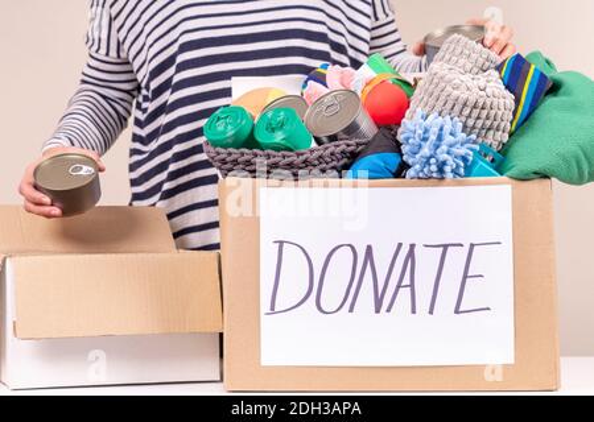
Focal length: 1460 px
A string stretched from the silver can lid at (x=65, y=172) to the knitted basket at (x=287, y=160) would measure 1 ft.
